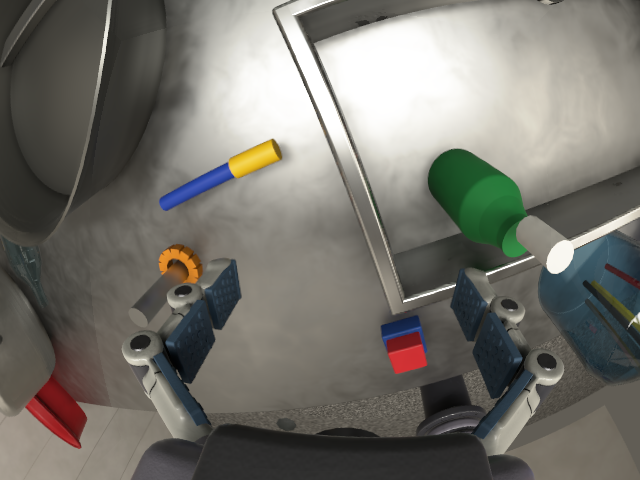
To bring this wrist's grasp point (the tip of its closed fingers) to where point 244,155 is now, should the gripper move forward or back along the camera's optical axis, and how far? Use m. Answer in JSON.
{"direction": "forward", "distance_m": 0.165}

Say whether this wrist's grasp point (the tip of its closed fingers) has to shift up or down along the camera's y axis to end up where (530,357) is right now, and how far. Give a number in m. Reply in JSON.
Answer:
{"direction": "down", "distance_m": 0.017}

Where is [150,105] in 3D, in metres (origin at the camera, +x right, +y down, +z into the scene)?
(-0.221, -0.176, 0.312)

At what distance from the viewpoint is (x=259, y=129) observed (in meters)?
0.328

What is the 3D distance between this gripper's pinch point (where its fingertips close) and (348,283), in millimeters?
270

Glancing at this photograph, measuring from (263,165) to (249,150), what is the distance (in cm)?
2.3

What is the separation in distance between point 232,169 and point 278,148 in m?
0.056

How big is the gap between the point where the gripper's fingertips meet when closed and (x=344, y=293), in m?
0.280

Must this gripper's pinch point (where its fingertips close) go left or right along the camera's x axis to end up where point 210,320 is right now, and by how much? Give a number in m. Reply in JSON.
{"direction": "left", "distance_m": 0.061}

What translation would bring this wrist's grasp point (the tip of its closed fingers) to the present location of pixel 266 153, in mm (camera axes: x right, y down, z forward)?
(-69, -112, 159)

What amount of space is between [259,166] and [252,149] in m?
0.020

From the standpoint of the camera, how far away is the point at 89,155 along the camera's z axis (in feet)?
0.739

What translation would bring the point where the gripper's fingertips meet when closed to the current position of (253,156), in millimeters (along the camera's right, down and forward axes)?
(-84, -110, 162)

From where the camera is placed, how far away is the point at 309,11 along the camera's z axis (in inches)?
7.39

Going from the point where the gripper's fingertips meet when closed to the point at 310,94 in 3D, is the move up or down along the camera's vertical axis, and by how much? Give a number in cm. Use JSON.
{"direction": "up", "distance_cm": 13.8}

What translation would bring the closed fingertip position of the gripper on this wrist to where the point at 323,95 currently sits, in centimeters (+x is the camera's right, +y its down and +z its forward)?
(-1.0, -13.7, 7.9)

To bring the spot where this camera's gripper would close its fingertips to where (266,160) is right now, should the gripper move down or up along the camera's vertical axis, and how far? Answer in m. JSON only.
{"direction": "up", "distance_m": 0.106}

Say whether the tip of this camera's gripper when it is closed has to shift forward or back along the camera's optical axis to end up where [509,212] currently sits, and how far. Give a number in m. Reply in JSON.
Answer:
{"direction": "forward", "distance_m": 0.064}

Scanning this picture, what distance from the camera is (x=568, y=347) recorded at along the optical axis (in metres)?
1.513

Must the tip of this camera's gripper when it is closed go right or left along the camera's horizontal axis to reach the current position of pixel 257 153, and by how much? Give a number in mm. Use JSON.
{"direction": "left", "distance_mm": 79}
